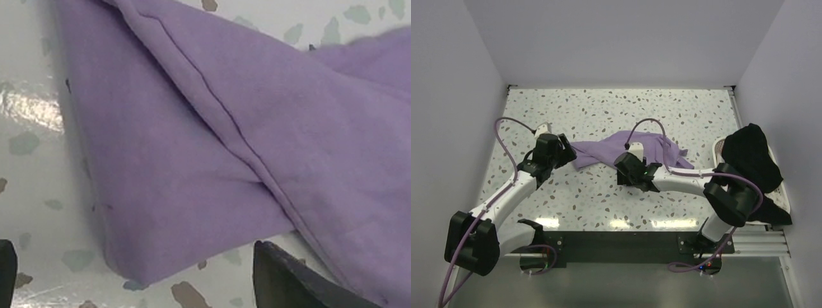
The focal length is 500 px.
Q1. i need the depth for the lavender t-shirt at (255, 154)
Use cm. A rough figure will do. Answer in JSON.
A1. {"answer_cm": 24}

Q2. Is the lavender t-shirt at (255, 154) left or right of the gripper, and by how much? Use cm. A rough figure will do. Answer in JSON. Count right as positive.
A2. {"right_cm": 5}

